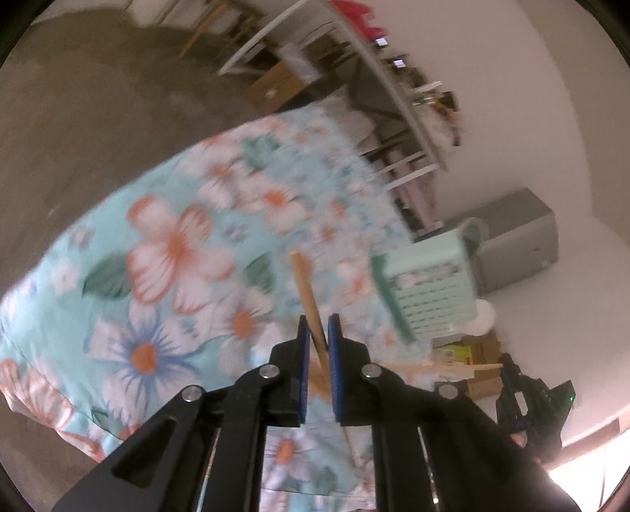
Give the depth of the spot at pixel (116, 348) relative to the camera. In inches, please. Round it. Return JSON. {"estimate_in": 3}
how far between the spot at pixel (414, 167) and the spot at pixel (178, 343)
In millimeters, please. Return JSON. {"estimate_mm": 2289}
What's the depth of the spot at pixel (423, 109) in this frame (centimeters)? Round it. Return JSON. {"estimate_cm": 103}
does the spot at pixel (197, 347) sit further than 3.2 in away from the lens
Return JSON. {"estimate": true}
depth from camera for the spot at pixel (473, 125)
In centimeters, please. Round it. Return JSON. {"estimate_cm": 173}
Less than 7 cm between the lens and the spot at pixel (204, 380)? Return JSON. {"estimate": false}
